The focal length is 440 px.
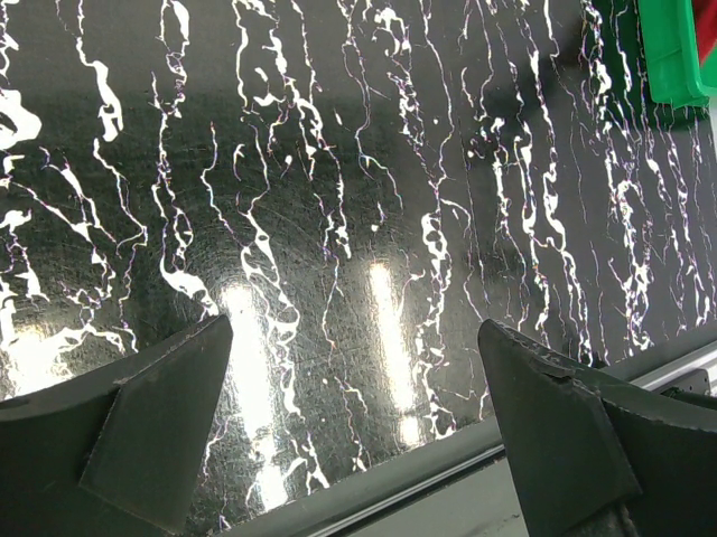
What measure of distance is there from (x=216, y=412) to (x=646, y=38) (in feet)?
2.279

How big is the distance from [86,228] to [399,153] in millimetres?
250

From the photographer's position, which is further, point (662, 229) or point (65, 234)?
point (662, 229)

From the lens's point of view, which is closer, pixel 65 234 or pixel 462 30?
pixel 65 234

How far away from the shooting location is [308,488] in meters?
0.332

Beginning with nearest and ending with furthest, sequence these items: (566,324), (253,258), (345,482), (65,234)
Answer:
(65,234) < (253,258) < (345,482) < (566,324)

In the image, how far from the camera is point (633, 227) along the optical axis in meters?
0.552

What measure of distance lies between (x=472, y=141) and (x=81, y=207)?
33.9cm

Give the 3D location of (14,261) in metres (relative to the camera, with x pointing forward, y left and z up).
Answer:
(0.255, 0.204, 0.007)

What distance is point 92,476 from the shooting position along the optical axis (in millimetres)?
72

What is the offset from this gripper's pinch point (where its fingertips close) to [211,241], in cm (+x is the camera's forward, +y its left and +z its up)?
(16.0, 10.4, 4.2)

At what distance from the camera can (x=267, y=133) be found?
333 millimetres

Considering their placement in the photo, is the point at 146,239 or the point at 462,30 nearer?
the point at 146,239

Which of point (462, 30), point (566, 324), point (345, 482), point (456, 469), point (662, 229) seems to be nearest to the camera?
point (345, 482)

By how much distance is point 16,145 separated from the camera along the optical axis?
259 millimetres

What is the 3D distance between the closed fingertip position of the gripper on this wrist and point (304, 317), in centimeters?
19.4

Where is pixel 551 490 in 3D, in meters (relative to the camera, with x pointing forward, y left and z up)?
(0.096, -0.042, -0.048)

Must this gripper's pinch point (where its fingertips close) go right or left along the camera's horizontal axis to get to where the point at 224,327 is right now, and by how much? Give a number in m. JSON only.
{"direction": "left", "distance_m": 0.043}

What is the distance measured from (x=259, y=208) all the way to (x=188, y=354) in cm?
22.8

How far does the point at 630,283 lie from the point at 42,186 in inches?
23.76

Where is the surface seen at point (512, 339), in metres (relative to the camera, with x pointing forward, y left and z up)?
(0.122, -0.043, -0.019)

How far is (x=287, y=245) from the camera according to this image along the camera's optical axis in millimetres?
335

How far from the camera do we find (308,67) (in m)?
0.352

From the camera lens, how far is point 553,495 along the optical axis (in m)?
0.095

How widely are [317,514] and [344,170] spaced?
0.273 meters

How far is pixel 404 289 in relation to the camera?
383 mm

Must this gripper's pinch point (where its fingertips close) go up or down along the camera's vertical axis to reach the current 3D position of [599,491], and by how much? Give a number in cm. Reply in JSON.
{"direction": "down", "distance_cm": 2.0}
